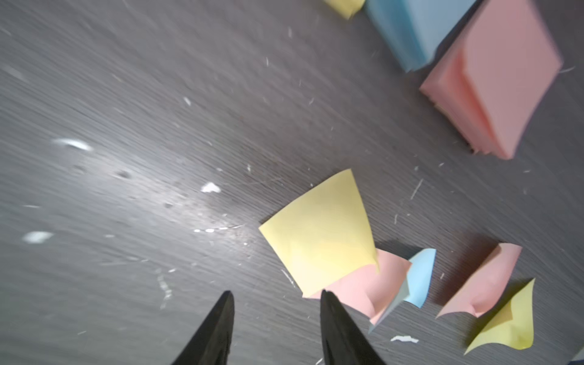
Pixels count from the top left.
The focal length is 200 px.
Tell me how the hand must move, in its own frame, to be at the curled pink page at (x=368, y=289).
right 71 millimeters, down 61 millimeters, forward 53 millimeters
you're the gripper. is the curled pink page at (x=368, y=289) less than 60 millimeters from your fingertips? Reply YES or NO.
NO
